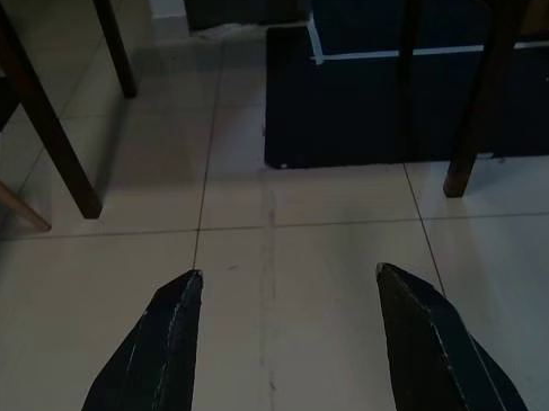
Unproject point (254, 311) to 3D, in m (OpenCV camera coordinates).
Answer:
(-0.042, 0.222, 0.956)

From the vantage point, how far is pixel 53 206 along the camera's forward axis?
121.9cm

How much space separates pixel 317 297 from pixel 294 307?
5.3 centimetres

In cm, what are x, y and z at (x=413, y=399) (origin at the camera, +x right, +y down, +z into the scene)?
(2.6, 3.6, 8.6)

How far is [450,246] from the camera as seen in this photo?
3.415 ft

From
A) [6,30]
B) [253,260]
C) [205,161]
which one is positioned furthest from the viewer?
[205,161]

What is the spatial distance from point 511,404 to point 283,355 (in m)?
0.86

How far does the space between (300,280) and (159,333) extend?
93.5cm

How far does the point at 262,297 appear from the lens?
97.9 centimetres

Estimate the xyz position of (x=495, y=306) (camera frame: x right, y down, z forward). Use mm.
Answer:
(440, 203, 928)

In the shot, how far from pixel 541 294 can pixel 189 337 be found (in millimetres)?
1026

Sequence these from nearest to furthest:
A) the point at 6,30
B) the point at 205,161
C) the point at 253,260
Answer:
the point at 6,30 < the point at 253,260 < the point at 205,161

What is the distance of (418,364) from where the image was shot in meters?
0.09

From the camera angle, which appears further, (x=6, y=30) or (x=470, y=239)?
(x=470, y=239)

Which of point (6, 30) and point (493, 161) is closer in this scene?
point (6, 30)

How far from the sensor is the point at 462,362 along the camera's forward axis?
7.6 cm

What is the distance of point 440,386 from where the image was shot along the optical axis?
7.7cm

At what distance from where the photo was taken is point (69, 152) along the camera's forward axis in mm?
1037

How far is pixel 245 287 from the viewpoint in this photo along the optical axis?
39.38 inches

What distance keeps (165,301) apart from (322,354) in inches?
33.17

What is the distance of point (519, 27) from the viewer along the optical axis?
857 millimetres

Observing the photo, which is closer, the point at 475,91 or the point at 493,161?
the point at 475,91

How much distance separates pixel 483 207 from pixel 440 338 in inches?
44.76
